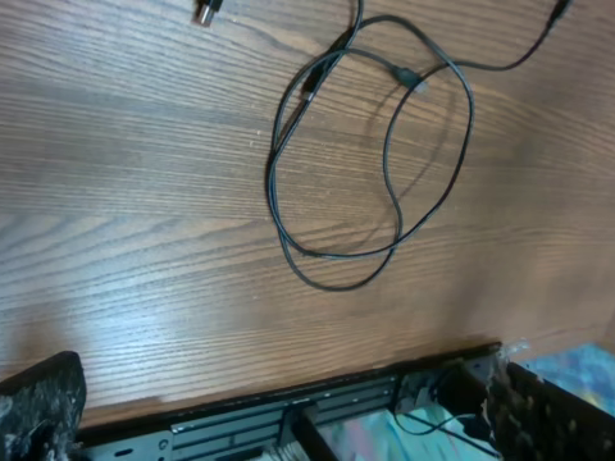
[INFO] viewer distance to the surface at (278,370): 18 in
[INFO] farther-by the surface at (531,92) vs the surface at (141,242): 7 in
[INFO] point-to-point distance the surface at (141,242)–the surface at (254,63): 7 in
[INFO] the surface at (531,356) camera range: 31 in
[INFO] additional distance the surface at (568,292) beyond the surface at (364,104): 14 in
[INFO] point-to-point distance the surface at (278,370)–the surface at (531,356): 22 in
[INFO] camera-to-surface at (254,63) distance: 13 in
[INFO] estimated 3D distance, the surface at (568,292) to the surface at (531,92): 17 in
